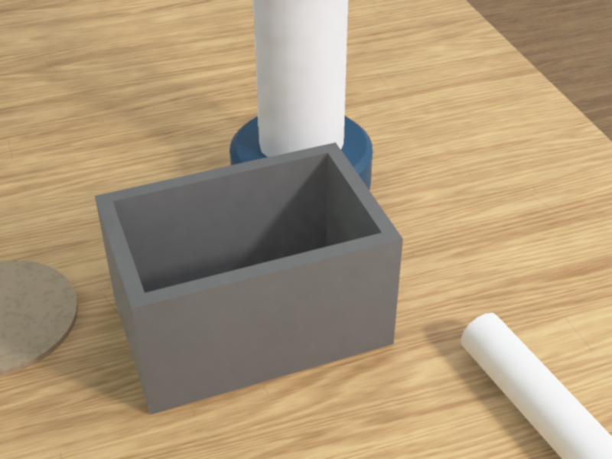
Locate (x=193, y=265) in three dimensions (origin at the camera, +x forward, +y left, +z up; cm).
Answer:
(53.2, 6.5, -2.1)

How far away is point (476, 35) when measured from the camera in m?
0.778

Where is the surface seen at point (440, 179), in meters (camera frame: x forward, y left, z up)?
(0.626, -0.092, 0.034)

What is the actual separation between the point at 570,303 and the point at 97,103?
379 millimetres

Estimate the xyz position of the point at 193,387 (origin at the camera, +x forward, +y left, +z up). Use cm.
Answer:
(47.3, 5.8, -8.1)

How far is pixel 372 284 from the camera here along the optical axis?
0.474 metres

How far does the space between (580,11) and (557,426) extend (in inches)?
86.24

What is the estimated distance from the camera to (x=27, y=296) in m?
0.534

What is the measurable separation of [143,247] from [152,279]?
26mm

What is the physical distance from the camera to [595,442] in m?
0.430

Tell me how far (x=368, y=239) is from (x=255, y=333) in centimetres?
7.4

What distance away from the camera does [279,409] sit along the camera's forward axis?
0.477m

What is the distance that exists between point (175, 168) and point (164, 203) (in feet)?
0.466

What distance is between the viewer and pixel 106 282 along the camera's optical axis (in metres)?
0.549

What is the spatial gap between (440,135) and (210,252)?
8.61 inches

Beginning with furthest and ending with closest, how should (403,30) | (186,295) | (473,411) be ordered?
(403,30), (473,411), (186,295)

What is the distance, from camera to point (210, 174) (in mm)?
501

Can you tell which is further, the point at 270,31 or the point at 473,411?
the point at 270,31

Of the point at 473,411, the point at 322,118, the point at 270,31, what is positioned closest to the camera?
the point at 473,411

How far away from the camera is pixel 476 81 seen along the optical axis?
72.2 centimetres

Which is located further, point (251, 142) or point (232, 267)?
point (251, 142)

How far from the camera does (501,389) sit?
0.476m

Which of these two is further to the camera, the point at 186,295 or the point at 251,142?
the point at 251,142
